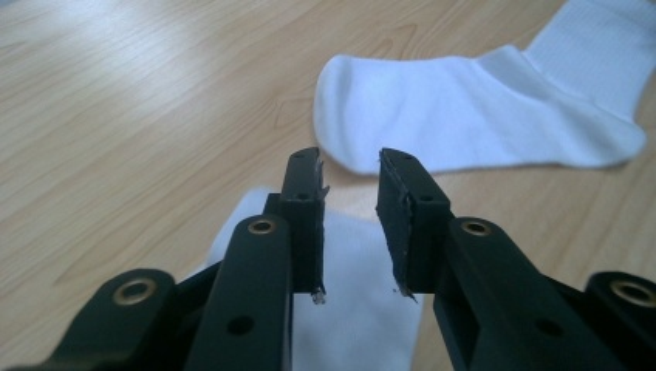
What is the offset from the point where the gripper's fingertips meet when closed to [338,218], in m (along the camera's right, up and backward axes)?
(-0.005, -0.014, -0.053)

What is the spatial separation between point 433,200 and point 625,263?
0.143 meters

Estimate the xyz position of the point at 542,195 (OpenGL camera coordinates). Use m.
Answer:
(0.111, -0.005, -0.173)

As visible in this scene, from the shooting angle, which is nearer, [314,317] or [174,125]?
[314,317]

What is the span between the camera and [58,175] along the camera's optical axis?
6.80 inches

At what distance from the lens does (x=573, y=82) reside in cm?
21.2

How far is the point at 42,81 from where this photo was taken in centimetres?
20.3

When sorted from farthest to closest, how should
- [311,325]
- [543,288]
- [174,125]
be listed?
[174,125]
[311,325]
[543,288]

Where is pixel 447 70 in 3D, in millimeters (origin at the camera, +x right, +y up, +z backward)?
(77, 74, -214)

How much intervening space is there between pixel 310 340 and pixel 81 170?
14.6 cm

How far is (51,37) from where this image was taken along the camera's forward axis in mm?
221

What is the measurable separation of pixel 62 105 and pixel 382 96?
188mm

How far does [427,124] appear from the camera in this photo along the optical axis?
0.634ft

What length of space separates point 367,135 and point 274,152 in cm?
5.2

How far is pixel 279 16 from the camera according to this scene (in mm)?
237

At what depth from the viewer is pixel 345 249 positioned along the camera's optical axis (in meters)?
0.157

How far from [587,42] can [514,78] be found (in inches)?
2.77

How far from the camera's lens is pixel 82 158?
0.178m

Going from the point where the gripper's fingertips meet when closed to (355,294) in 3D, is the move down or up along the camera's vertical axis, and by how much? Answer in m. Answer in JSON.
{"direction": "down", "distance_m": 0.046}

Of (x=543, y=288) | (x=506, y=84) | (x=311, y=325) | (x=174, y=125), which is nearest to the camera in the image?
(x=543, y=288)

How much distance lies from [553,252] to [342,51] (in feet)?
0.548

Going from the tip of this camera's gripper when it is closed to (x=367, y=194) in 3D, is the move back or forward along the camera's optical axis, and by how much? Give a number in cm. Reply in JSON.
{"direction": "forward", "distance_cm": 6.0}

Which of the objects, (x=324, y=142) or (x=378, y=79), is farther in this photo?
(x=378, y=79)

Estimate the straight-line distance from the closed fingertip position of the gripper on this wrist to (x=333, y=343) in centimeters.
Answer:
6.9

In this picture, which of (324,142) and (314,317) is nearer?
(314,317)

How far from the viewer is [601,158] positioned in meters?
0.185

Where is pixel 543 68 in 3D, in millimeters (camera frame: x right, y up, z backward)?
(141, 77, -218)
